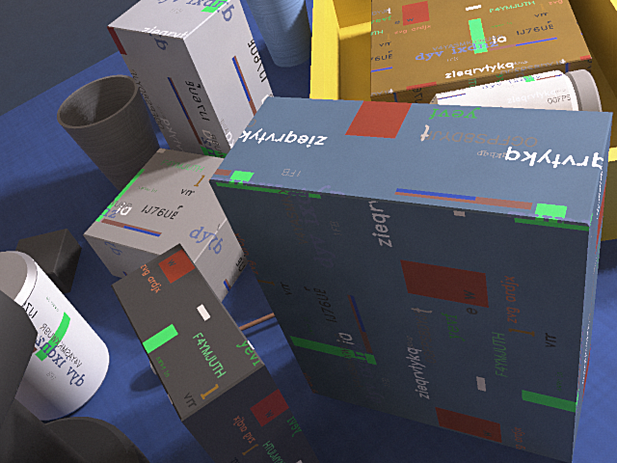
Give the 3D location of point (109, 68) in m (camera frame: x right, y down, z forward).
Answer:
(-0.255, -0.209, 0.832)

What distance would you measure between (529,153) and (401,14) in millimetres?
404

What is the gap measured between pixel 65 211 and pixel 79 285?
11.1 cm

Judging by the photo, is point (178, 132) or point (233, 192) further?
point (178, 132)

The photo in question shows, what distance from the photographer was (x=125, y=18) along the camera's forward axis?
1.739 feet

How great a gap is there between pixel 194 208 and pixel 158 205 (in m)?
0.034

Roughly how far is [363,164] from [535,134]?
0.070 metres

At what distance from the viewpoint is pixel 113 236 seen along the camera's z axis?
0.513m

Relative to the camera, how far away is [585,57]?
0.505m

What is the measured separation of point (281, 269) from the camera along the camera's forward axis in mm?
329

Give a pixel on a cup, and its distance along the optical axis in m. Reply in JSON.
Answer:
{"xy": [115, 134], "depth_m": 0.579}

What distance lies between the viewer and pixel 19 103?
2470 mm

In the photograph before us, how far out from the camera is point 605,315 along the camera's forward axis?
0.417 meters

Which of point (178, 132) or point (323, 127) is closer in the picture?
point (323, 127)

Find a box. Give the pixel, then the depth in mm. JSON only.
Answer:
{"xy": [169, 220], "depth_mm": 509}

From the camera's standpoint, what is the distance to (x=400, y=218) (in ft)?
0.861

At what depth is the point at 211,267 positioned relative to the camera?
0.489m

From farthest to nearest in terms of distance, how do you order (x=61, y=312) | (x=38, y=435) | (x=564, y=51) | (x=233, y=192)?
1. (x=564, y=51)
2. (x=61, y=312)
3. (x=38, y=435)
4. (x=233, y=192)

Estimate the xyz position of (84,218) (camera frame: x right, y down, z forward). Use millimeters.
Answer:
(-217, -13, 628)
